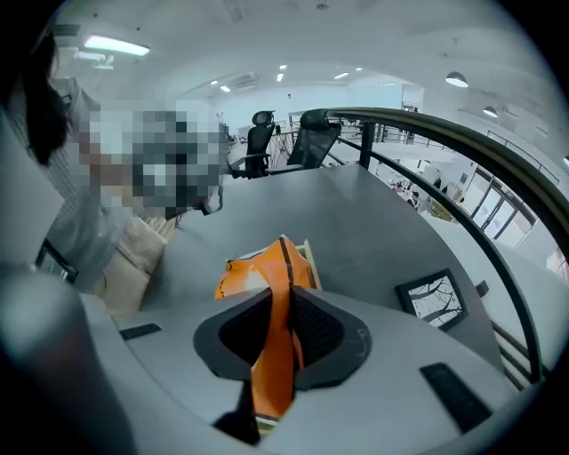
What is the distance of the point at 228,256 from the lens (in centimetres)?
29.7

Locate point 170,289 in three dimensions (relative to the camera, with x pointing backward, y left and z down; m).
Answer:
(-0.241, 0.269, 0.157)

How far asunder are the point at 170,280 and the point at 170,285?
1.6cm

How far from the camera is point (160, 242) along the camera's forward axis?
332 mm

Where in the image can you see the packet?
(268, 276)

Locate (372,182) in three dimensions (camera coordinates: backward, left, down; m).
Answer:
(-0.457, -0.339, -0.156)

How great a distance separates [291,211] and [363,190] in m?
0.268

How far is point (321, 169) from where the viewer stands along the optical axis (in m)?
0.582

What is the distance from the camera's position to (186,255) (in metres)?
0.312

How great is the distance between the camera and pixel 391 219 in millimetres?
313

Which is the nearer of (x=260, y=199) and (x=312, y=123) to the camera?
(x=260, y=199)

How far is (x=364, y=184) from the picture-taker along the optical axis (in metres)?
0.452

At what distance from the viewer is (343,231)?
0.309m

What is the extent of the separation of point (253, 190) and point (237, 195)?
66 mm

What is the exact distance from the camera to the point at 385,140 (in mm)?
3468

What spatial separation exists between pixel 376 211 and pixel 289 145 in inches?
125.51

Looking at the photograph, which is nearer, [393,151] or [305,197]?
[305,197]

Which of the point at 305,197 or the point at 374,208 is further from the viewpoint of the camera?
the point at 305,197
